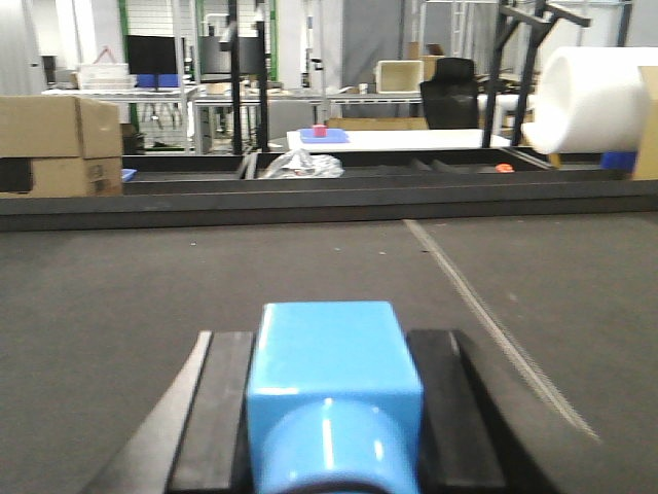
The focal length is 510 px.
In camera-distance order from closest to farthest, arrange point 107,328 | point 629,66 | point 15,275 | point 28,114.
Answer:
point 107,328 < point 15,275 < point 28,114 < point 629,66

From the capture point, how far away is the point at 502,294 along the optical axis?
839mm

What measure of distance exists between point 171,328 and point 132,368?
98mm

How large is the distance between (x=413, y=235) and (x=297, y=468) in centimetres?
103.0

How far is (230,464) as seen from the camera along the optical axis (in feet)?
0.258

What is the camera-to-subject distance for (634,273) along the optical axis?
0.917 metres

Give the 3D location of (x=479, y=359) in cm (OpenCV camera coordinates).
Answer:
(3.1, 2.7, 10.6)

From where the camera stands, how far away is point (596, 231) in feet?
3.661

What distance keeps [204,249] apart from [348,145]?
1.335 meters

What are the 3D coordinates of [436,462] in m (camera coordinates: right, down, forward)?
(0.017, 0.036, 0.080)

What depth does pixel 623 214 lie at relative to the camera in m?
1.212

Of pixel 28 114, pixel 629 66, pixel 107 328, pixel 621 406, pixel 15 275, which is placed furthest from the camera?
pixel 629 66

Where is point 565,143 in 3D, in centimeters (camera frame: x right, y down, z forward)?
(69.8, -25.5, 151.2)

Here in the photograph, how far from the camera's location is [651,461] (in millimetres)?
467

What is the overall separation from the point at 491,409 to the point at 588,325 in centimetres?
75.0

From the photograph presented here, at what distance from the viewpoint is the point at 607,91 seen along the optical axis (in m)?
1.388

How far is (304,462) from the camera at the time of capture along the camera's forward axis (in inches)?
2.90

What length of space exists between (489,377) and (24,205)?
3.843 ft

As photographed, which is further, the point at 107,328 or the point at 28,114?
the point at 28,114

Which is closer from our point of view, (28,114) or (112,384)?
(112,384)

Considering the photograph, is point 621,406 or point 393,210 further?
point 393,210

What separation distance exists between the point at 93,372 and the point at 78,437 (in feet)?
0.385

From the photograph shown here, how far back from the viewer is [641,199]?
1.273 m
